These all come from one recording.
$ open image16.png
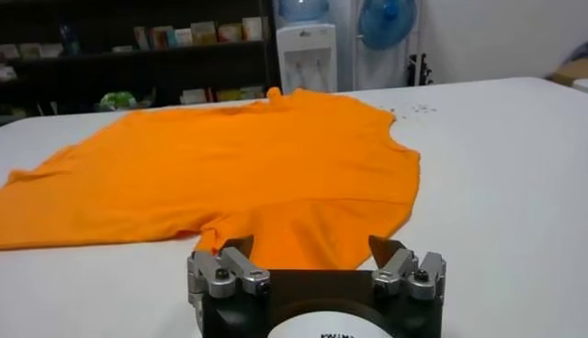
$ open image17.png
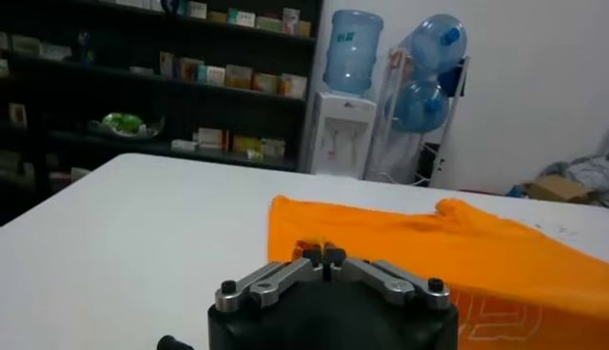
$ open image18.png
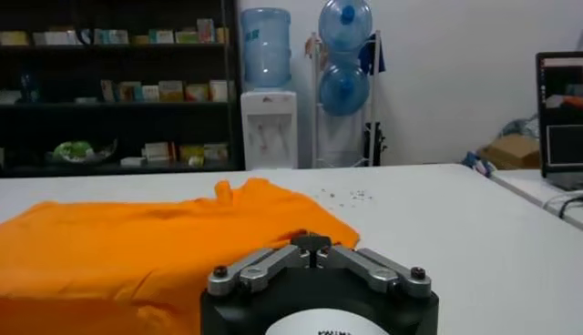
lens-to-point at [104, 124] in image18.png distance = 1.945 m
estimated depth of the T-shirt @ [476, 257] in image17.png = 0.467 m
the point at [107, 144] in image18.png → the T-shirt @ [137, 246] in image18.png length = 1.890 m
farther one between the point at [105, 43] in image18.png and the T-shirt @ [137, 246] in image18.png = The point at [105, 43] in image18.png
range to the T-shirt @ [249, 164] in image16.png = 0.397 m
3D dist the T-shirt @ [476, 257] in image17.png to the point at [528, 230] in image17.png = 0.186 m
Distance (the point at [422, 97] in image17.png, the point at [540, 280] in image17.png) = 1.329 m
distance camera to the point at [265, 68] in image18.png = 1.600 m
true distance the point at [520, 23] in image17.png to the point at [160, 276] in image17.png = 2.305 m
